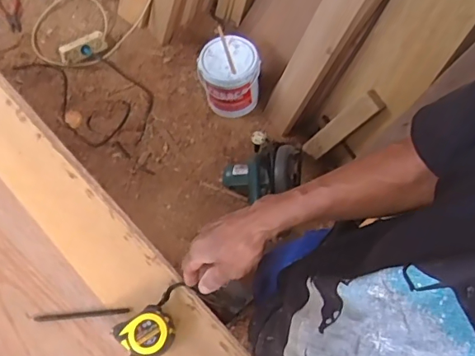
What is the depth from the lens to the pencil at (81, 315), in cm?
71.3
